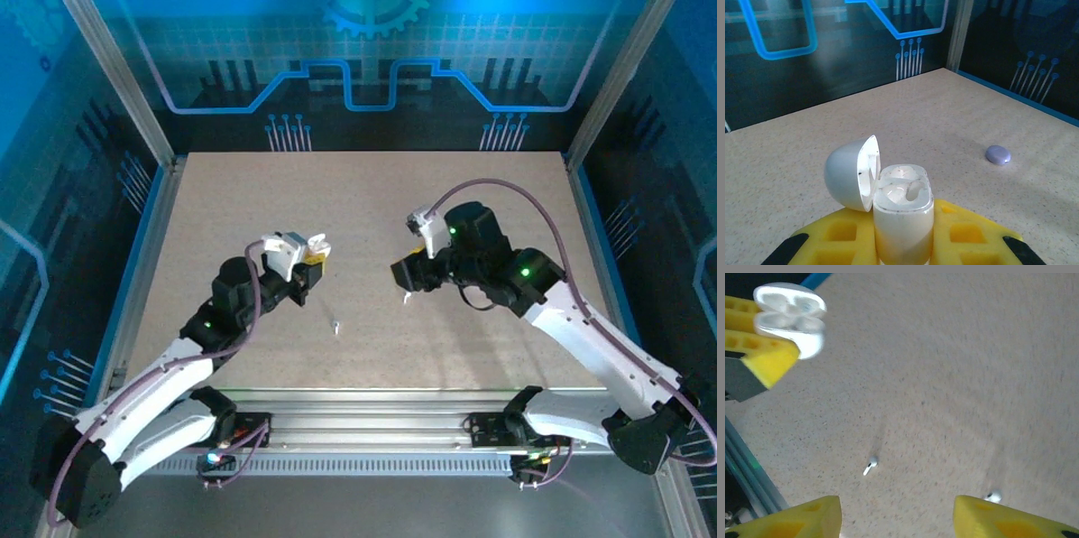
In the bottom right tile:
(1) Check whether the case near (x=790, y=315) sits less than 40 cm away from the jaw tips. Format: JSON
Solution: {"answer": true}
